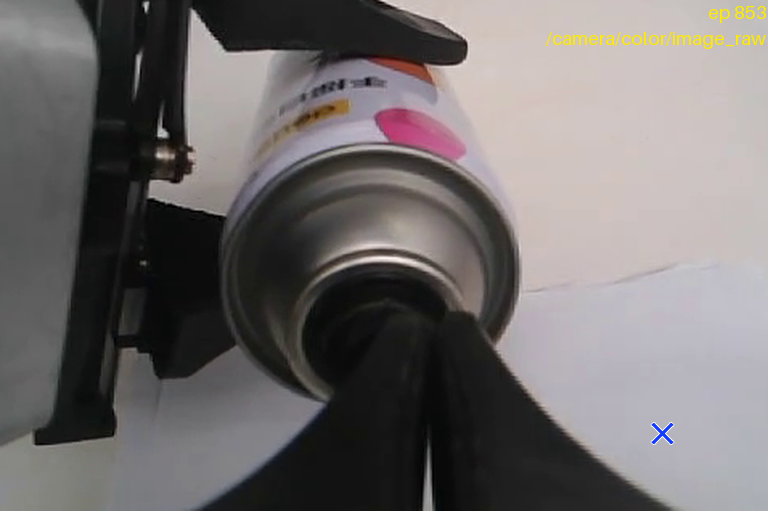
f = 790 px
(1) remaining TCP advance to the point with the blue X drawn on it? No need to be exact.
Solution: Approx. 11 centimeters.
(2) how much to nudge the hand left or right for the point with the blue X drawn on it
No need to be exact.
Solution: Right by 8 centimeters.
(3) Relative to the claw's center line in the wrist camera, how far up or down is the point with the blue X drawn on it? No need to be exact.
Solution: Down by 9 centimeters.
